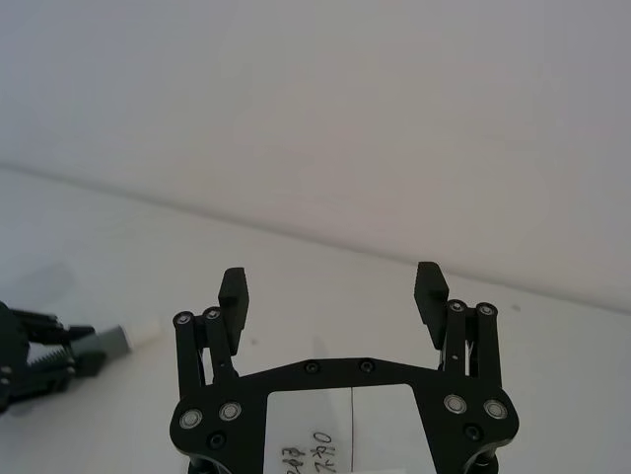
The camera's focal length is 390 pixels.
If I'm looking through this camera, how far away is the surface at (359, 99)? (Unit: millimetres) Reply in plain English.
403 mm, roughly.
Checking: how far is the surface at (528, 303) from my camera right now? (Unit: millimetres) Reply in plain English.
The depth is 445 mm.
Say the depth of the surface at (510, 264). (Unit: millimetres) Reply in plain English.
Roughly 464 mm from the viewpoint.
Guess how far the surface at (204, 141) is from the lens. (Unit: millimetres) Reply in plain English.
482 mm, roughly.
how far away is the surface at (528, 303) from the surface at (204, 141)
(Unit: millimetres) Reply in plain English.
Around 434 mm, point to point.
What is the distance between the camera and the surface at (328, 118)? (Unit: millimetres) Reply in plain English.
Maybe 424 mm.
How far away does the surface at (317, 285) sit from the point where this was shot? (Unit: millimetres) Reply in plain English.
About 457 mm.
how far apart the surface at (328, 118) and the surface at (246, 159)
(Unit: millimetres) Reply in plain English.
approx 119 mm
